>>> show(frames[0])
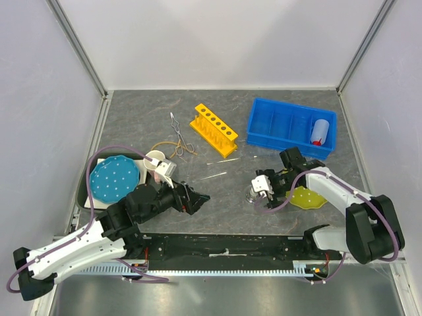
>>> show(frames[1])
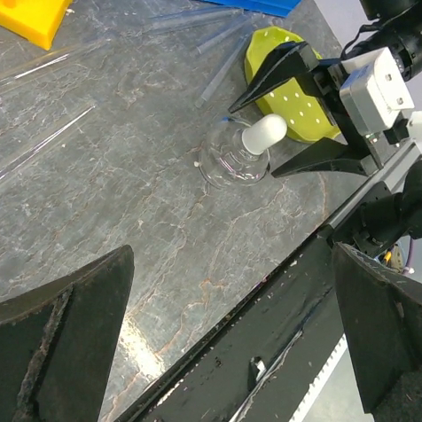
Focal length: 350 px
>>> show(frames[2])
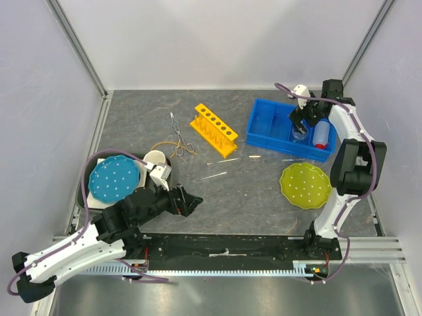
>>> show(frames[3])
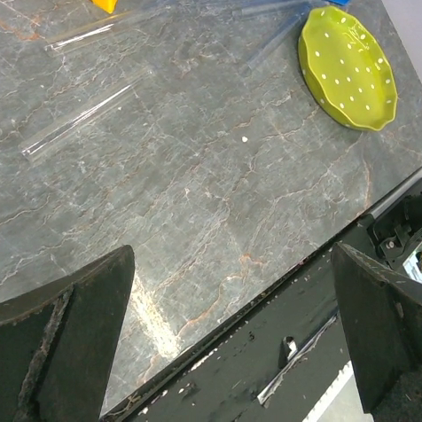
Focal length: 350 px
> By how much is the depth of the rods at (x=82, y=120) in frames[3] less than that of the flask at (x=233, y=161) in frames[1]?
0.057 m
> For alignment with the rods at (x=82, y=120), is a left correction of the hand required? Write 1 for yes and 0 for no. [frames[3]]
1
